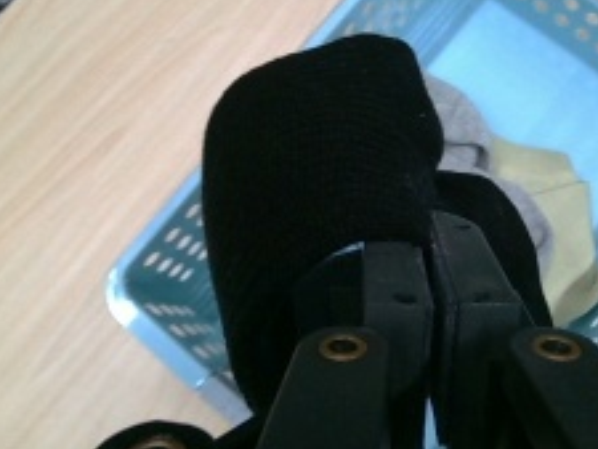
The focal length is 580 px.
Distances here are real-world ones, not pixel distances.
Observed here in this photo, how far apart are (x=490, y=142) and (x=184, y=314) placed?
191 millimetres

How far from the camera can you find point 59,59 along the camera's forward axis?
39.4 centimetres

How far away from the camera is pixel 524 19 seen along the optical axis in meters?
0.357

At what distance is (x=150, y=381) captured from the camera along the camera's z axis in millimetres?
341

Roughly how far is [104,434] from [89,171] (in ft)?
0.517

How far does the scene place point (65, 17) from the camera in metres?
0.400

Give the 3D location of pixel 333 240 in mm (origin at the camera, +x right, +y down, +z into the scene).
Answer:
(7, 3, 104)

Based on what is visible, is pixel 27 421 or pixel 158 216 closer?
pixel 158 216

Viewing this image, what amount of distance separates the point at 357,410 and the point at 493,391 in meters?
0.028

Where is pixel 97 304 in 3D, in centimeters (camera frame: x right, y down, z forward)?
(-11.7, 4.8, 35.5)

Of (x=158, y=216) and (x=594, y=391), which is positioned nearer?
(x=594, y=391)

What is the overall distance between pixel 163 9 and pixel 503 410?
0.372m

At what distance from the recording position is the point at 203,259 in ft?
1.085

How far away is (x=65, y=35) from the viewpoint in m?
0.397

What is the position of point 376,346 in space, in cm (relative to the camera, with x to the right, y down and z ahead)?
(1.0, 1.6, 7.5)

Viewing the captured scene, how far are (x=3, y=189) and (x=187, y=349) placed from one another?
0.190 meters

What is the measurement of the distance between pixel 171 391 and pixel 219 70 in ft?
0.654

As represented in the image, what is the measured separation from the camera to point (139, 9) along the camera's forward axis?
0.395 meters

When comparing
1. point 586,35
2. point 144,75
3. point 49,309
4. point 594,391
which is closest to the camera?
point 594,391

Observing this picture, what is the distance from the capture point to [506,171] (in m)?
0.317

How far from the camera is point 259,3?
386mm

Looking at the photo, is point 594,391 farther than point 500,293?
No

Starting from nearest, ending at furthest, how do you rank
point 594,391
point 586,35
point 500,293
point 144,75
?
point 594,391, point 500,293, point 586,35, point 144,75
